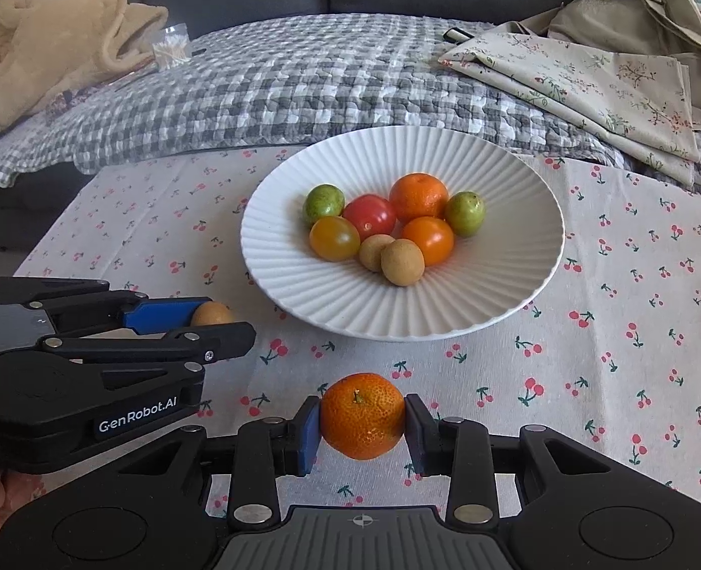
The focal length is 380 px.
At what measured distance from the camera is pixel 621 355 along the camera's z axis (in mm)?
192

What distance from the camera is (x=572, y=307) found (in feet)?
0.72

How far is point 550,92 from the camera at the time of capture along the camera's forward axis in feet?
1.03

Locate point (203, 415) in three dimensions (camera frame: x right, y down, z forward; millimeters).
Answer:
(-89, 77, 205)

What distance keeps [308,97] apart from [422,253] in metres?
0.26

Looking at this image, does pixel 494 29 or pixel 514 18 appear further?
pixel 514 18

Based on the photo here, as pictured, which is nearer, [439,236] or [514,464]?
[514,464]

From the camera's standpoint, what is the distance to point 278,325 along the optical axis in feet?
0.79

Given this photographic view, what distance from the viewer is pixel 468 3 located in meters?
0.58

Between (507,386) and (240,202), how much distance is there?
0.27m

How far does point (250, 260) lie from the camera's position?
0.22 meters

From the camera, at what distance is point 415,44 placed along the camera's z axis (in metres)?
0.47

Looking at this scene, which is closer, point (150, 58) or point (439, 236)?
point (439, 236)

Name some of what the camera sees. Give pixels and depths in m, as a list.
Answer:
- mandarin (362, 415): 0.122 m
- ribbed white plate (463, 318): 0.183 m
- cherry-print cloth (640, 318): 0.205 m

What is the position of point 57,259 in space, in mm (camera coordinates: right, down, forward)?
(-337, -37, 336)

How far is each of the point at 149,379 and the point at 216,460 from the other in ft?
0.17

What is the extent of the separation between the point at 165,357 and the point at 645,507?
0.516 feet

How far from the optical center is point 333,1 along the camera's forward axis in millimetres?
694
